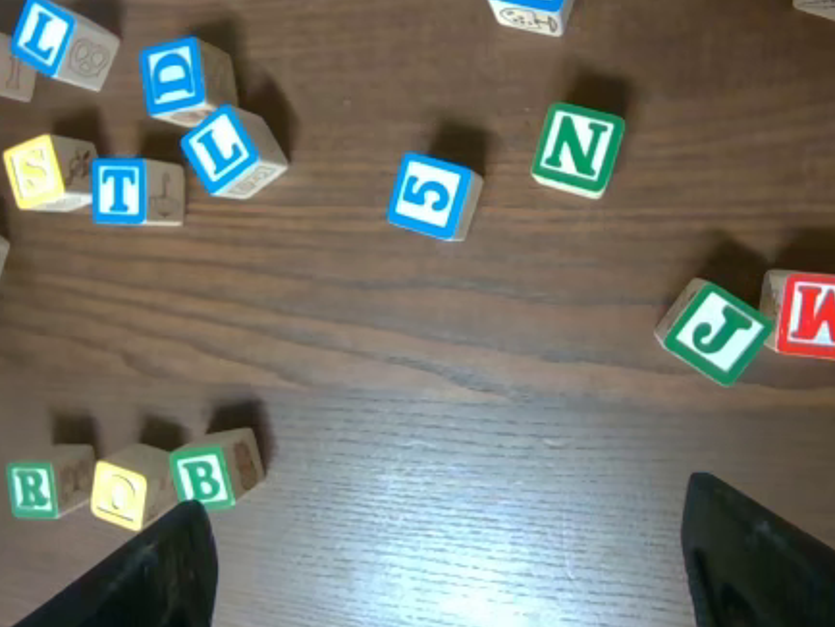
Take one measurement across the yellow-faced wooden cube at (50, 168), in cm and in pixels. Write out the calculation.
Actual span ≈ 3.7 cm
Edges: (50, 136), (50, 211)
Span in the image = 211 − 136 = 75 px
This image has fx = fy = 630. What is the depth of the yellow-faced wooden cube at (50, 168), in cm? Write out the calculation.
Depth = focal length × actual span ÷ span in the image = 630 × 3.7 ÷ 75 = 31.1 cm
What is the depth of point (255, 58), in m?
0.303
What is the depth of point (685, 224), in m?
0.263
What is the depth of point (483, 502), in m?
0.297
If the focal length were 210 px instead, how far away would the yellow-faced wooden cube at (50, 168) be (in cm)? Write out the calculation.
Depth = focal length × actual span ÷ span in the image = 210 × 3.7 ÷ 75 = 10.4 cm
